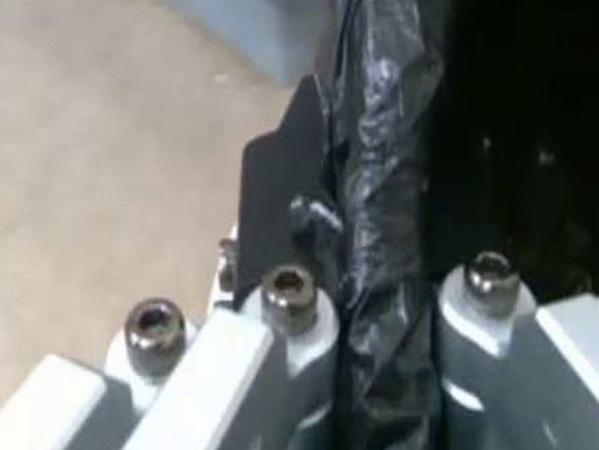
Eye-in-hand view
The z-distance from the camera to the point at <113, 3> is 63.8 cm.
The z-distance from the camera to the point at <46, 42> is 62.6 cm.
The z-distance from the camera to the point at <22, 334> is 48.7 cm.
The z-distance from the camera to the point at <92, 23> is 63.2 cm.
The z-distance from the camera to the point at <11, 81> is 60.6 cm.
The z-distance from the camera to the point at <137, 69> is 59.7 cm.
